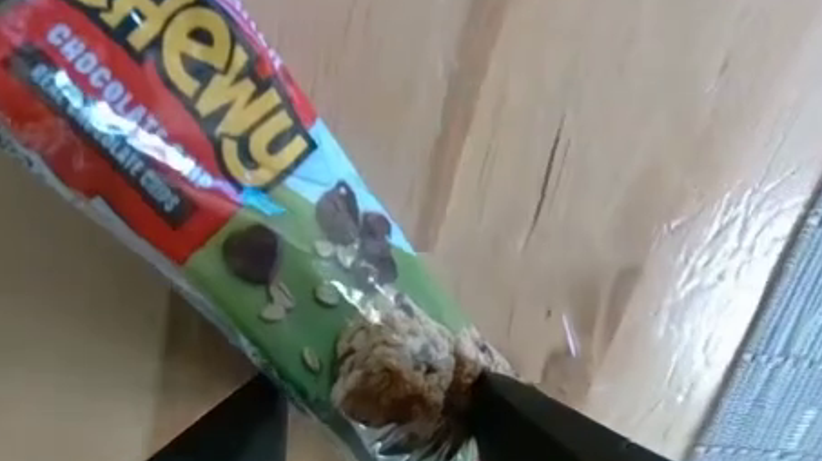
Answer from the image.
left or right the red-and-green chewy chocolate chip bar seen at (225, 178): left
